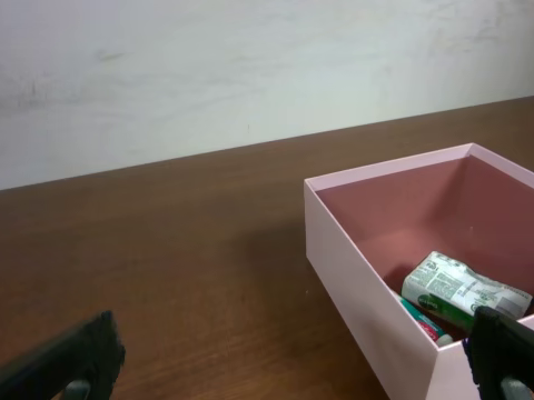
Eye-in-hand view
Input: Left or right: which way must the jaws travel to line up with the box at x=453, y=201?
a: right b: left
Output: a
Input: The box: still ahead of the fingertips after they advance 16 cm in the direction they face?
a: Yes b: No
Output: a
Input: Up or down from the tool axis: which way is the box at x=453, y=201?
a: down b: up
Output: a
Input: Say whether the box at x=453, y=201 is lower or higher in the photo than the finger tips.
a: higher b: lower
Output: a
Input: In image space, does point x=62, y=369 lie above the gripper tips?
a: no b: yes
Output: a
